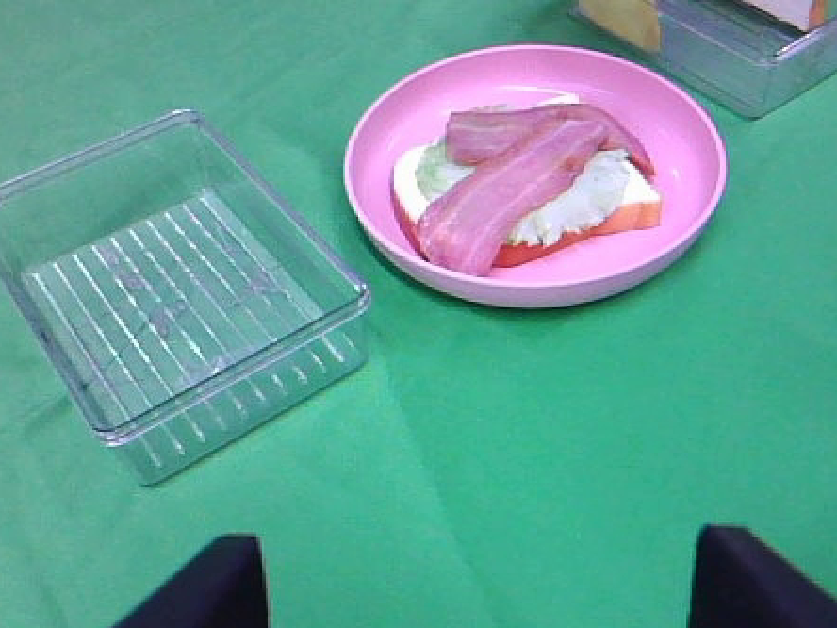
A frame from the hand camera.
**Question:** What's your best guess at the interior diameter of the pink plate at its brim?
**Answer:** approx. 19.8 centimeters

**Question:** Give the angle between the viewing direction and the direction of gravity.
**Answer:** approx. 43 deg

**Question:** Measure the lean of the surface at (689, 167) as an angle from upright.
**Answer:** approx. 48 deg

